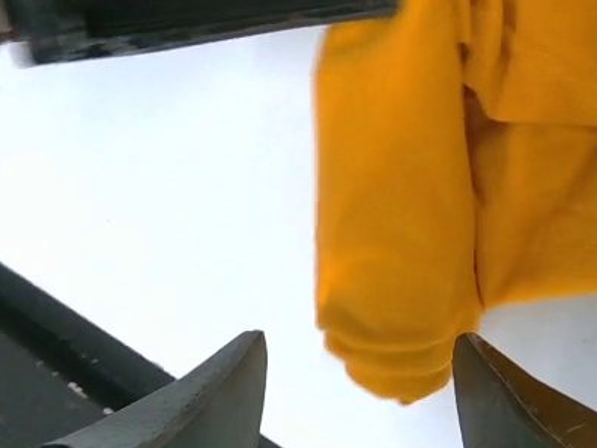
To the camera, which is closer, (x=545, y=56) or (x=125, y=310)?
(x=545, y=56)

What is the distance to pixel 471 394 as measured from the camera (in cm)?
11.9

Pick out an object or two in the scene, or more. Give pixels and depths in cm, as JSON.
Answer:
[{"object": "shirt", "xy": [394, 319], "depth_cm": 17.1}]

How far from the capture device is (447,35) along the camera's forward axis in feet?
0.520

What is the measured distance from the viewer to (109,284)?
307 mm

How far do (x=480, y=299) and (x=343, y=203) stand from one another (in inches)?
2.22

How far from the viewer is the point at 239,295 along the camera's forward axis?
0.846 ft

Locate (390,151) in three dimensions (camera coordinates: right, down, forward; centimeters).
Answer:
(2.6, -2.0, 16.4)

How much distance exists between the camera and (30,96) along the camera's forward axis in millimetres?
329

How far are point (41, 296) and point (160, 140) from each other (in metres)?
0.139

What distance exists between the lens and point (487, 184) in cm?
18.5

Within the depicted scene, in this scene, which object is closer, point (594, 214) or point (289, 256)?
point (594, 214)

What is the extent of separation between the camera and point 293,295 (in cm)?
24.1

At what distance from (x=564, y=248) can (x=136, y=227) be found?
0.200 metres

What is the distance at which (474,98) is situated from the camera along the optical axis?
0.184m

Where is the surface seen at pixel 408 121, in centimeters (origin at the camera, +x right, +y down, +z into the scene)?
(3.0, -2.8, 16.1)

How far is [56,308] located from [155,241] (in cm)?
10.0
